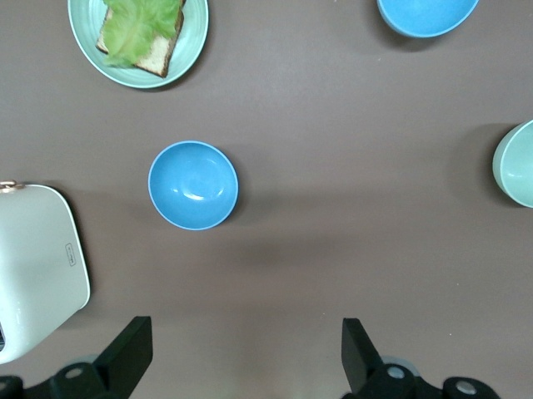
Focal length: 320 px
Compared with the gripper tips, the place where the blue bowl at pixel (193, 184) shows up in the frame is higher.
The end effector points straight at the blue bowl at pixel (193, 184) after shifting 111 mm left and 60 mm up.
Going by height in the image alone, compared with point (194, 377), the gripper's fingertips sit higher.
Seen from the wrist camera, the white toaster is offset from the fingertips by 318 mm left.
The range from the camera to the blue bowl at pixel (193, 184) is 517 mm.
